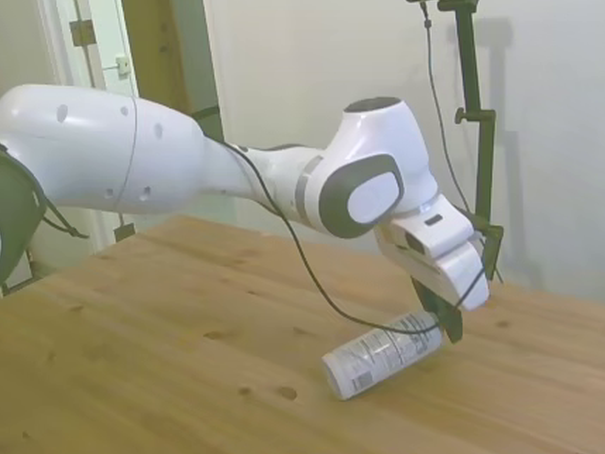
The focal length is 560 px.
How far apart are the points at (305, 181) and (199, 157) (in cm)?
15.4
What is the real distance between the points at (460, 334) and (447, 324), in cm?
3.1
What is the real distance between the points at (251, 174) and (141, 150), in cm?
22.0
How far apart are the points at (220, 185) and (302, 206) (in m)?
0.097
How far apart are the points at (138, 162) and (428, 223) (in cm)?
35.0
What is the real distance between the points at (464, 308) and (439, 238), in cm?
8.6
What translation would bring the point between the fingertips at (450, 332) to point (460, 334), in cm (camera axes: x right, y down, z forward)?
0.6, -0.3, -2.0
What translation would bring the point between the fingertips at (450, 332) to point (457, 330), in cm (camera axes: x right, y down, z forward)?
0.1, -1.0, -2.5
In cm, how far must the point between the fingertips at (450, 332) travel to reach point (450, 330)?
3.4
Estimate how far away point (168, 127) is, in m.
0.486
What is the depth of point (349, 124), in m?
0.629
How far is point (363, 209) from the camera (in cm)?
59.3
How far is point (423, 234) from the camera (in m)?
0.631
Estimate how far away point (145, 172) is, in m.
0.472
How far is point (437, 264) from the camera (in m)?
0.625
